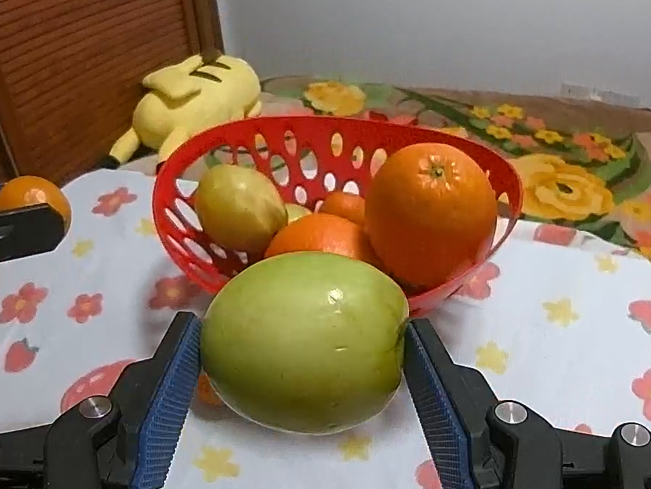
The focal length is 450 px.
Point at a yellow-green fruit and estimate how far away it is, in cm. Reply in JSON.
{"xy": [303, 333], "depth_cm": 9.7}
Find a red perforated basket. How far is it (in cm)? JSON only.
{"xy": [299, 140], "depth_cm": 40.0}
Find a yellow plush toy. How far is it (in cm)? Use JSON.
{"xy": [191, 98], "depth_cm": 107.5}
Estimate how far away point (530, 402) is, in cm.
23.8
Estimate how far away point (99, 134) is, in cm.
102.9
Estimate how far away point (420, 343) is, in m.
0.101
